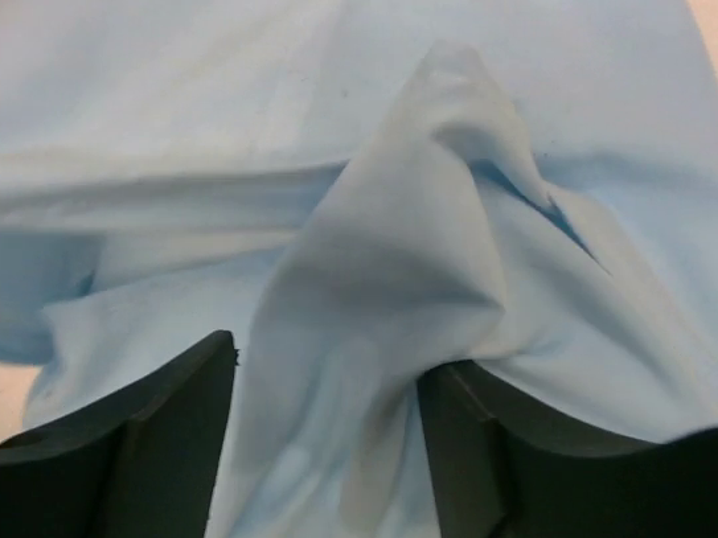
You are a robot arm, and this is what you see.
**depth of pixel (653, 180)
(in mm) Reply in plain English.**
Roughly 166 millimetres.

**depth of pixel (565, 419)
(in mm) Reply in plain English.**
Roughly 83 millimetres.

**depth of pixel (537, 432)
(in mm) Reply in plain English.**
Roughly 75 millimetres.

